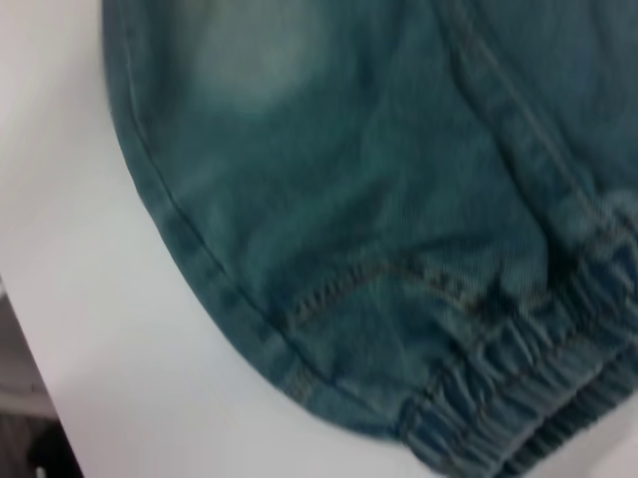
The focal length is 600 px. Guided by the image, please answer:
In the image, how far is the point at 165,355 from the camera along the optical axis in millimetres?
330

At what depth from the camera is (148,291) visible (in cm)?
35.1

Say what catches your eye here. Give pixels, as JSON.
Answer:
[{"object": "elastic waistband", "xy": [519, 399]}]

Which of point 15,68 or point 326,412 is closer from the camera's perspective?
point 326,412

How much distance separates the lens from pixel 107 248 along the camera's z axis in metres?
0.376

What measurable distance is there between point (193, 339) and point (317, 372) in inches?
3.16

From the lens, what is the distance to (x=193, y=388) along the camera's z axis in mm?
316

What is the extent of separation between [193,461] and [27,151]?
0.272m

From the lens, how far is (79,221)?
0.396 meters

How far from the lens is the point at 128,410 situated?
12.77 inches

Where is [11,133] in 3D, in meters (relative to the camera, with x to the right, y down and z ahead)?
(-0.236, -0.080, 0.458)

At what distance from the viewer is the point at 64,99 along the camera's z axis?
454 millimetres

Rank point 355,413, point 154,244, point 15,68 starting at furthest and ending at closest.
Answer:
point 15,68
point 154,244
point 355,413

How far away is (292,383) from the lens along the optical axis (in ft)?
0.949

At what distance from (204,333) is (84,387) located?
77mm

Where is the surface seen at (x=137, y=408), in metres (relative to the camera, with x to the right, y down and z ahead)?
(-0.100, 0.090, 0.323)

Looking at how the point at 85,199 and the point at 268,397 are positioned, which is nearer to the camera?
the point at 268,397

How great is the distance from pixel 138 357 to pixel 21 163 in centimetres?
19.7
